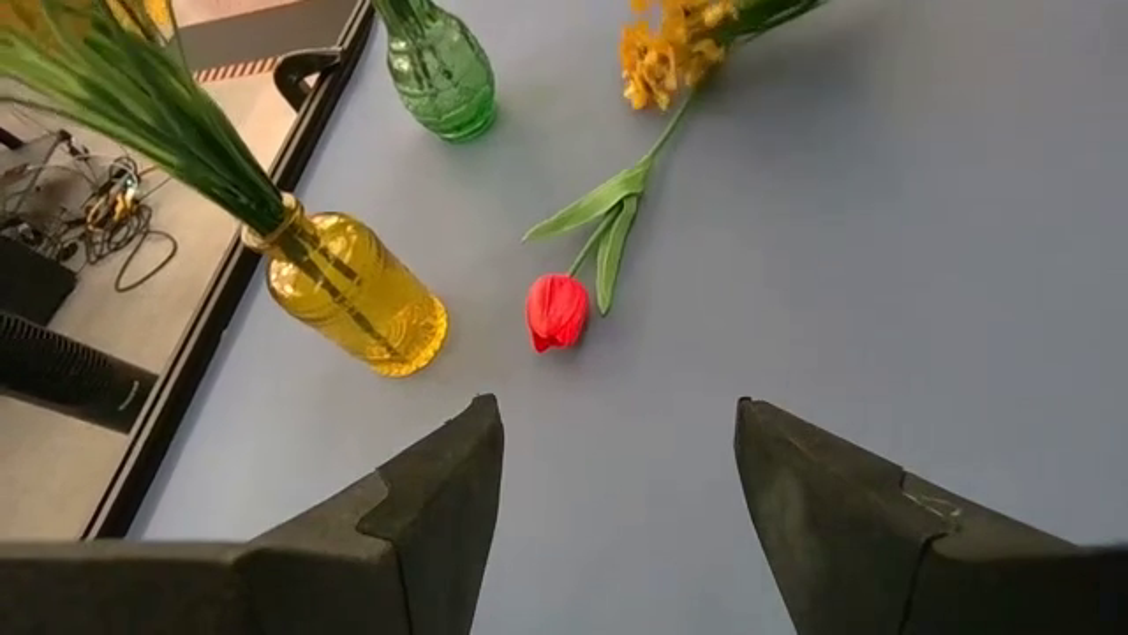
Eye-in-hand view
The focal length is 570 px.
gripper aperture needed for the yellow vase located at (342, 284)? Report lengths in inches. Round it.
2
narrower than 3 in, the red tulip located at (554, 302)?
yes
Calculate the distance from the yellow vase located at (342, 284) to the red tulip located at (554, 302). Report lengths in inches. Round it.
4
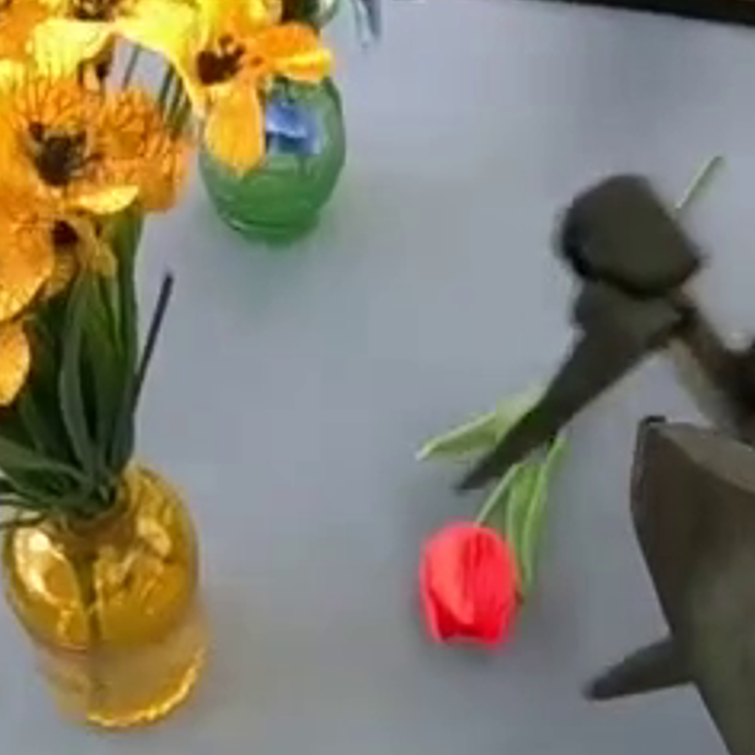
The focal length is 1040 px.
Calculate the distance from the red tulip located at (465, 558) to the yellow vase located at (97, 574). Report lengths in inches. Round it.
6
